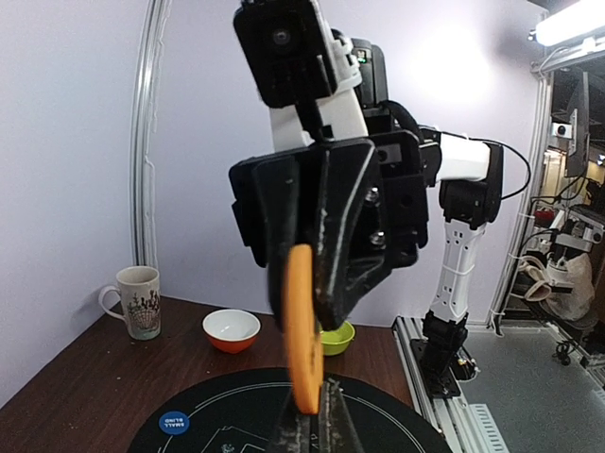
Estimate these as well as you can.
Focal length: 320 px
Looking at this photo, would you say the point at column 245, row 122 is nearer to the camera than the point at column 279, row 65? No.
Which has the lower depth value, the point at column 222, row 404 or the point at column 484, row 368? The point at column 222, row 404.
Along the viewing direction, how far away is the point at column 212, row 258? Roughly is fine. About 81 centimeters.
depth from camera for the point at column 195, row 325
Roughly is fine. About 68 centimeters.
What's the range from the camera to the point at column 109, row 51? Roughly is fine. About 54 centimeters.
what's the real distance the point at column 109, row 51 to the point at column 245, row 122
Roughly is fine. About 38 centimeters.
